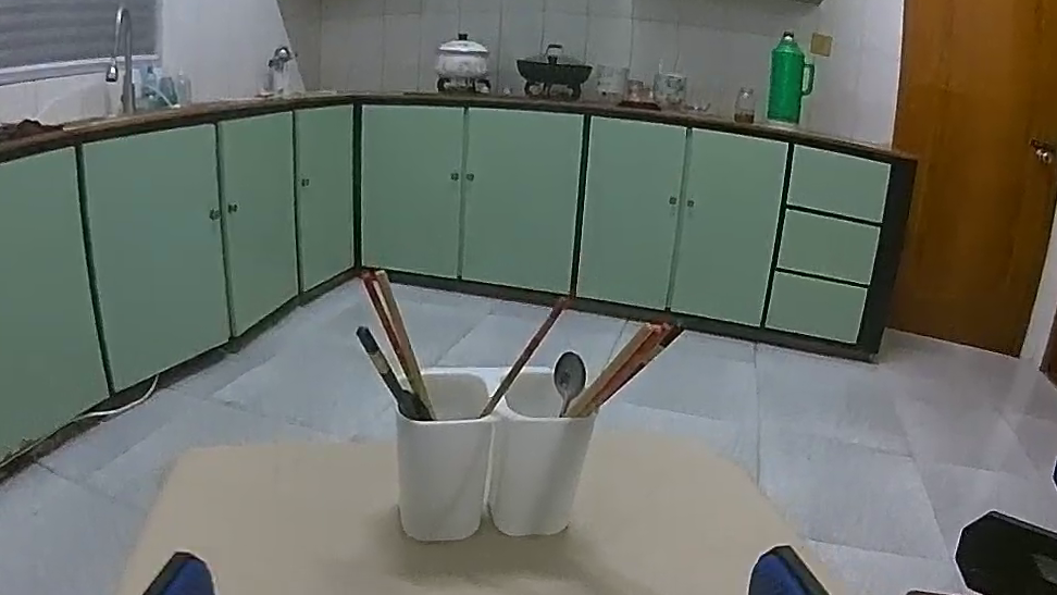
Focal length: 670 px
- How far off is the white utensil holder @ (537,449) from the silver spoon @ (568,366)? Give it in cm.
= 8.4
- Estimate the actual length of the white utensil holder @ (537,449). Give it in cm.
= 12.6
